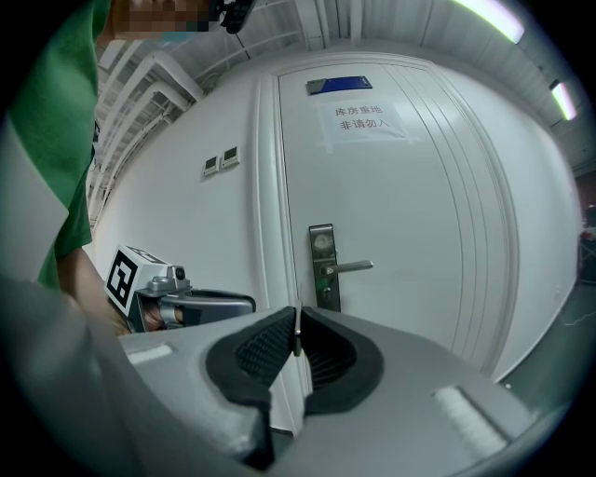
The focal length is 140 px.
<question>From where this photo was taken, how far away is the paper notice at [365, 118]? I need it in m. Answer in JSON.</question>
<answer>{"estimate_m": 0.400}</answer>
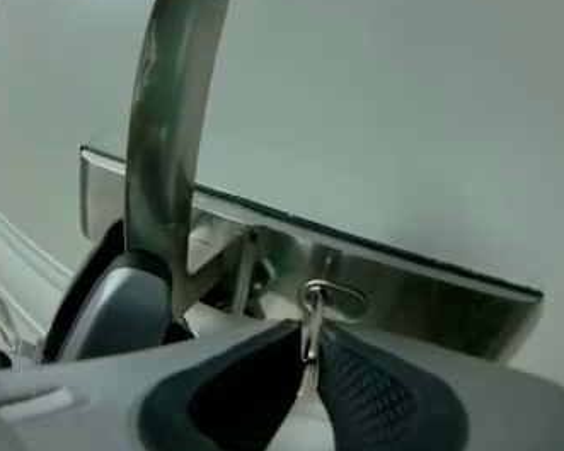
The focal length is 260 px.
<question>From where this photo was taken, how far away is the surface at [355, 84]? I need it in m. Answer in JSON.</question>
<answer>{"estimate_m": 0.112}</answer>
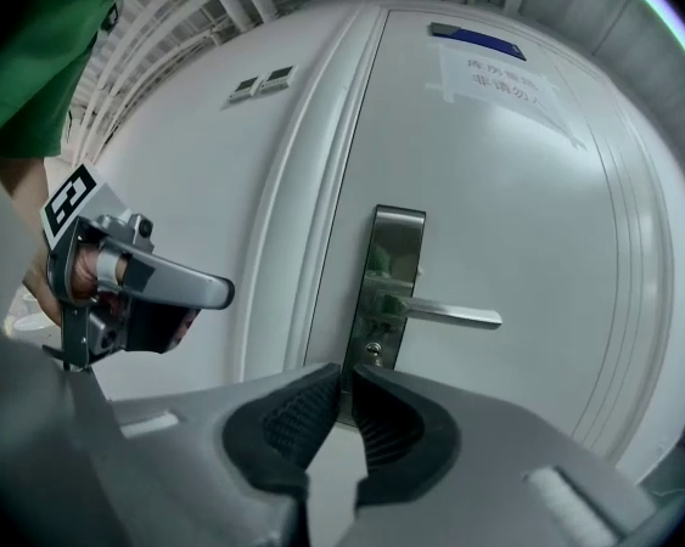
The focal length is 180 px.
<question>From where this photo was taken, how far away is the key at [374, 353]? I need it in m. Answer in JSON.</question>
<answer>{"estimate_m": 0.250}</answer>
